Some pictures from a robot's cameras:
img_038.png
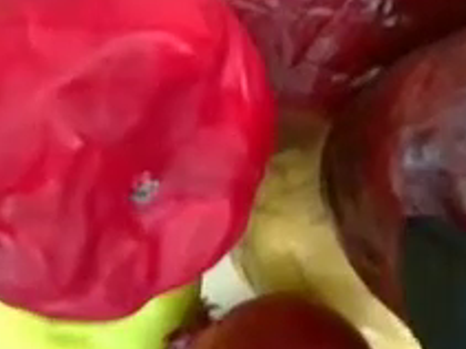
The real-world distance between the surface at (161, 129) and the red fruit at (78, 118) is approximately 13 millimeters.
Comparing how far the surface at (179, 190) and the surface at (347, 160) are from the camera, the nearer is the surface at (179, 190).
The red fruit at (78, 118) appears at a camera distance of 94 millimeters.
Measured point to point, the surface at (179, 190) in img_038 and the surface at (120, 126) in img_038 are 15 millimeters apart.
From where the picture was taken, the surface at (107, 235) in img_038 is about 102 millimeters away.
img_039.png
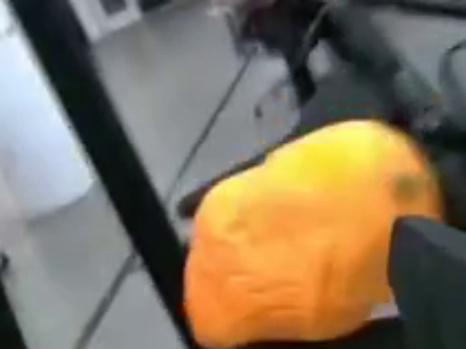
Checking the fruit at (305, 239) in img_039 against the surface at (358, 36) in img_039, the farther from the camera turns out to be the surface at (358, 36) in img_039.
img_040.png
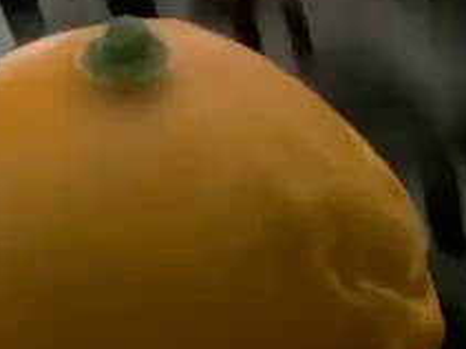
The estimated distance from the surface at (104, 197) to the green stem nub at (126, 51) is 15 millimeters.
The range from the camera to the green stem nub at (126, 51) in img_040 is 71 millimeters.
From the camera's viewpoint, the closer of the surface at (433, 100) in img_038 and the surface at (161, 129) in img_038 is the surface at (161, 129) in img_038.
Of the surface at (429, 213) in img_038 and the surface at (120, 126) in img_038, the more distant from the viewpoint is the surface at (429, 213) in img_038.
